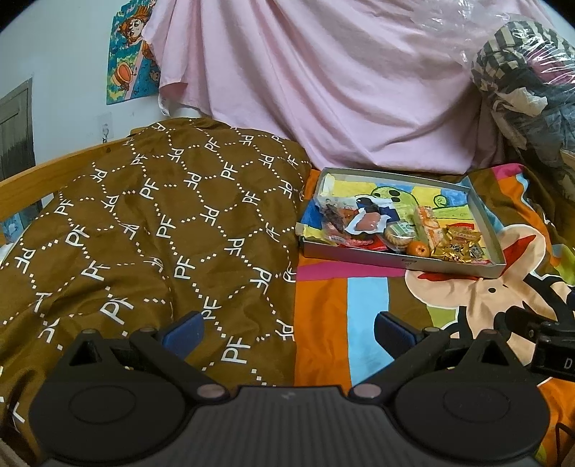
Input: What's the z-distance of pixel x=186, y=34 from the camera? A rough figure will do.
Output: 47 cm
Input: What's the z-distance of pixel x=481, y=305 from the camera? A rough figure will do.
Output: 32 cm
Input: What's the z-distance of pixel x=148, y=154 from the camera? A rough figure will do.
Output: 38 cm
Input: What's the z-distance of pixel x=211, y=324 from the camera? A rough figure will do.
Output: 28 cm
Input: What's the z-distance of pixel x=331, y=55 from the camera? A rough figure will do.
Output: 52 cm
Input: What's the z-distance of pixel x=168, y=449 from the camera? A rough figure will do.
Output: 4 cm
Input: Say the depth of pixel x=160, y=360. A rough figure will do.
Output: 7 cm
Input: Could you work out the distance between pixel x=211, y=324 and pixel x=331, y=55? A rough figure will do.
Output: 63 cm
